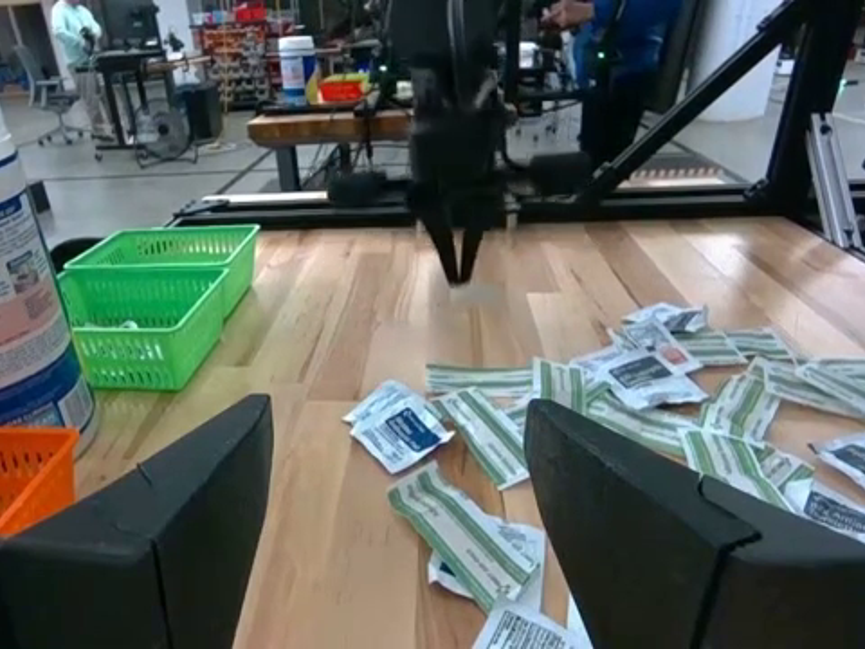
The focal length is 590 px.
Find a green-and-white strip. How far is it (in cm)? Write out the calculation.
Location: (438, 511)
Edge pixels: (404, 480), (517, 593)
Size in the image = √((517 - 404)² + (593 - 480)²) = 160 px
Physical size ≈ 8.5 cm
Distance = focal length × physical size / size in the image = 590 × 8.5 / 160 = 31.3 cm
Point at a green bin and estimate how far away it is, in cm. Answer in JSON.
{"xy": [146, 309], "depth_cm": 52.5}
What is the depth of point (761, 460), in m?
0.326
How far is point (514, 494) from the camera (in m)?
0.319
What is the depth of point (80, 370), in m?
0.371
